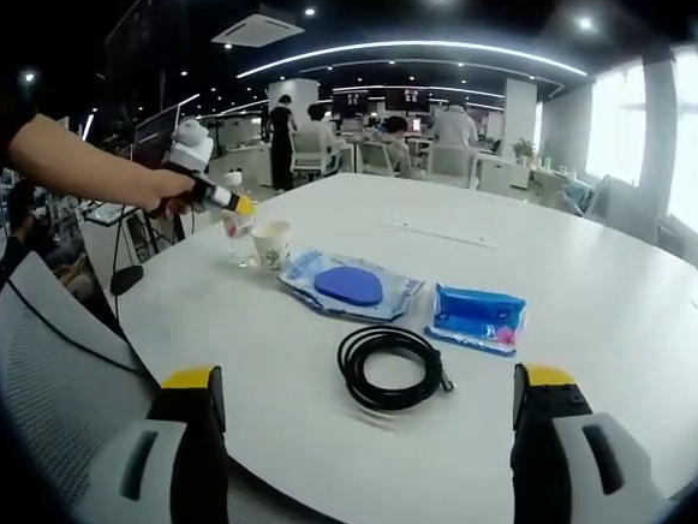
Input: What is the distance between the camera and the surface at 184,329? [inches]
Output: 12.3
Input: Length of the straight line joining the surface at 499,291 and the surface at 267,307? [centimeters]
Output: 38.1
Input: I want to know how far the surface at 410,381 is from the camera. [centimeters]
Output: 24.9
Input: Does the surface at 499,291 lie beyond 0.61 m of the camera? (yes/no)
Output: No
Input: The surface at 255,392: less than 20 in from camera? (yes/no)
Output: Yes
